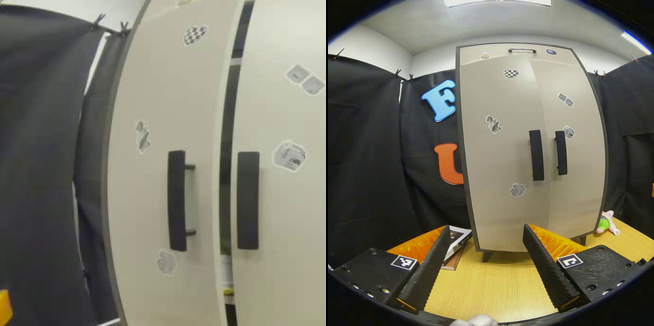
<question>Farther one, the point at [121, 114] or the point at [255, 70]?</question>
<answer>In terms of distance to the camera, between the point at [121, 114] and the point at [255, 70] the larger belongs to the point at [121, 114].</answer>
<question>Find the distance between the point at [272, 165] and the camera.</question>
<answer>The range from the camera to the point at [272, 165] is 38.4 centimeters.</answer>
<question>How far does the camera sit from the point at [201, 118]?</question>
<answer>The depth of the point at [201, 118] is 40.1 centimeters.</answer>
